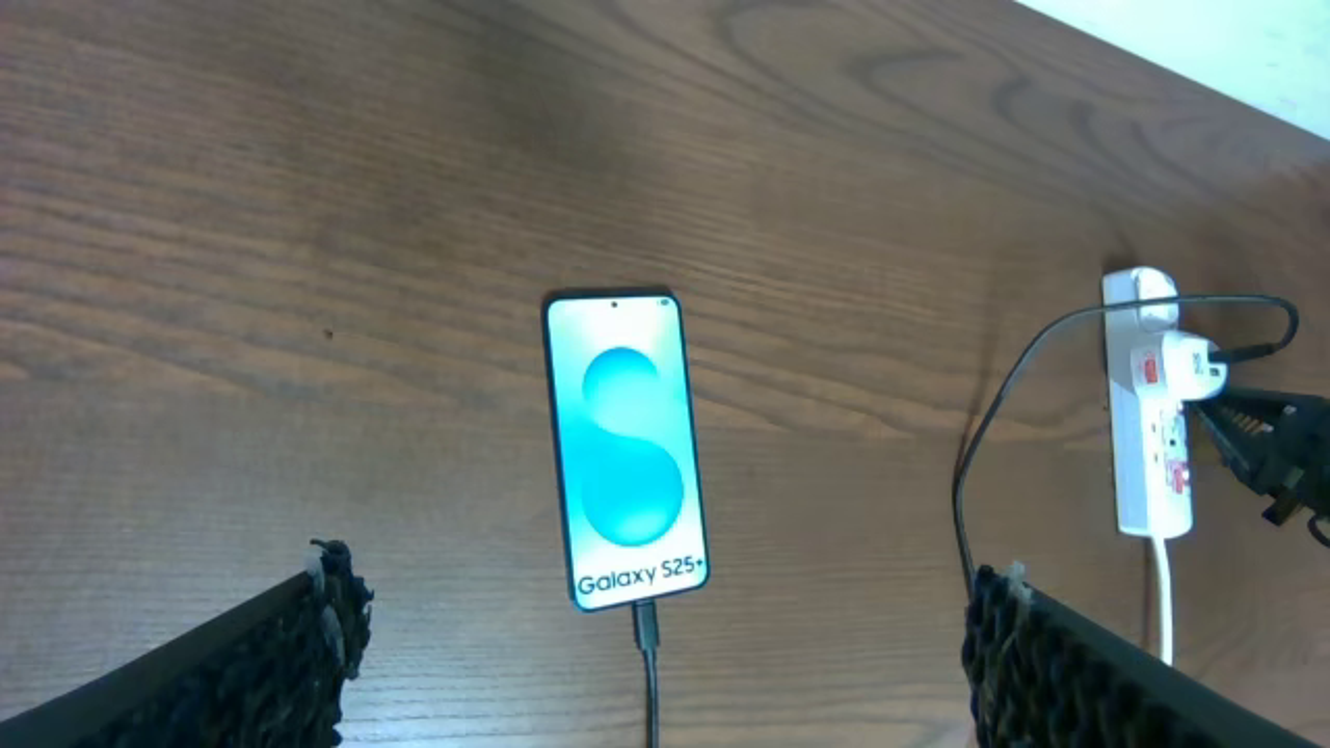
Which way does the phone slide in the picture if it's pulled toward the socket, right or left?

Right

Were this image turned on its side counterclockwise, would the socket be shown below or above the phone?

Above

